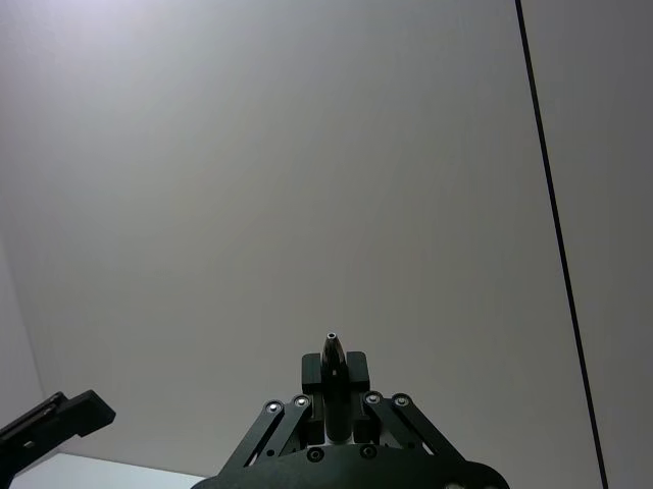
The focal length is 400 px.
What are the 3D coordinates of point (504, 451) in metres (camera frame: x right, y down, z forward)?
(0.192, 0.221, 0.425)

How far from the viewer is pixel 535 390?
15.79 inches

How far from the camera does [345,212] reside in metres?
0.474

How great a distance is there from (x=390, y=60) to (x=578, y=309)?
308 mm

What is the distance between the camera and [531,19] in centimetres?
35.4

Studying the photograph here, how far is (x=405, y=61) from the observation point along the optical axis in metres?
0.412

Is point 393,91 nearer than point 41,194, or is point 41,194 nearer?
point 393,91

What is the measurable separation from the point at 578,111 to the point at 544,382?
0.258 meters

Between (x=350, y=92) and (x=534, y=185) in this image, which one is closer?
(x=534, y=185)

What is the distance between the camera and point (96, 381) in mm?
780

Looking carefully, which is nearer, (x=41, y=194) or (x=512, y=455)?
(x=512, y=455)

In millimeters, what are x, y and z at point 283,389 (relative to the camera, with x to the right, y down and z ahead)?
(-57, 202, 559)

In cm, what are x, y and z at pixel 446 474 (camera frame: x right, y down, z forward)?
(3.0, 5.7, 9.9)

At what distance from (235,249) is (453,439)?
36.2 centimetres

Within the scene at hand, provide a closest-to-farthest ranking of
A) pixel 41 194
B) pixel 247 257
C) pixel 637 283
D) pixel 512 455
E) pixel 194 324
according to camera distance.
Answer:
pixel 637 283 → pixel 512 455 → pixel 247 257 → pixel 194 324 → pixel 41 194

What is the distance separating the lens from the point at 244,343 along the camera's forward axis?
0.581 metres

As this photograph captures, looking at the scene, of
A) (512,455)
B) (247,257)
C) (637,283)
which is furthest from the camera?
(247,257)

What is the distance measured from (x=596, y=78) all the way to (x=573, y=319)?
0.215 meters

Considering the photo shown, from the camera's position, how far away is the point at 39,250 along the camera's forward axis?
79.7 cm

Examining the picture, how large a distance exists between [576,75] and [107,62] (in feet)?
2.011

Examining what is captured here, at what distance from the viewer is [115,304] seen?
2.317ft

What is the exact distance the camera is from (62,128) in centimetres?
68.1

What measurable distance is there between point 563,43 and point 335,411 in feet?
1.202
